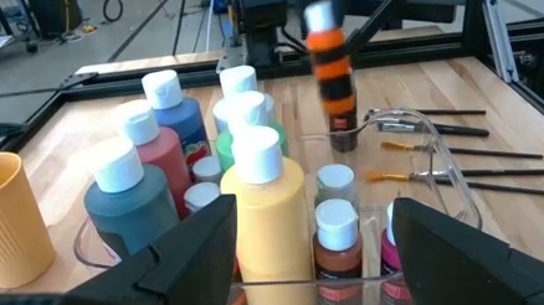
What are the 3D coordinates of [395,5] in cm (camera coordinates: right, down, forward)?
(20.0, -23.8, 64.0)

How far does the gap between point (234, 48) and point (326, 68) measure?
441 mm

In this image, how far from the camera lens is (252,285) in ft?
0.809

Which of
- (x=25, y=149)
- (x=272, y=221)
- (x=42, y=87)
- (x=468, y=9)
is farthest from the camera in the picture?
(x=42, y=87)

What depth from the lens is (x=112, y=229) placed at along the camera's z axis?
0.764ft

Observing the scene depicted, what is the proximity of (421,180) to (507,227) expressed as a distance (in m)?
0.094

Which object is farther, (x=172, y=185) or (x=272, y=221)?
(x=172, y=185)

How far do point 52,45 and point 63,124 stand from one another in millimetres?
3850

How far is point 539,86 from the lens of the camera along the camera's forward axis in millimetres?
704

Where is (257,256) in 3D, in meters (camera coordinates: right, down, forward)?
(-0.008, 0.060, 0.237)

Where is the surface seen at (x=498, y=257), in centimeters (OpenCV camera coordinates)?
(4.0, 1.8, 7.0)

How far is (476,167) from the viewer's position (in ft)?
1.422

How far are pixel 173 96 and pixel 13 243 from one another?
0.191 meters

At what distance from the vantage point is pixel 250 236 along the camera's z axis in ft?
0.753

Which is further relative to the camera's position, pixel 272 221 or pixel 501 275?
pixel 272 221

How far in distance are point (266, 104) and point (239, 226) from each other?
10.0cm

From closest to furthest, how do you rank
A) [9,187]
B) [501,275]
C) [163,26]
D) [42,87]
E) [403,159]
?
[501,275], [9,187], [403,159], [42,87], [163,26]

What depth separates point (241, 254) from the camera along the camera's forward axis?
0.809 ft

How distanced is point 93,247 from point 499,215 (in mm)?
351

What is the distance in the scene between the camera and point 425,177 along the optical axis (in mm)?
429

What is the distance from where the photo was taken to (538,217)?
0.364 m

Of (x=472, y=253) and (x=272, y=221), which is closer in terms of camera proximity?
(x=472, y=253)

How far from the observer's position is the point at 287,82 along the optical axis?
680mm
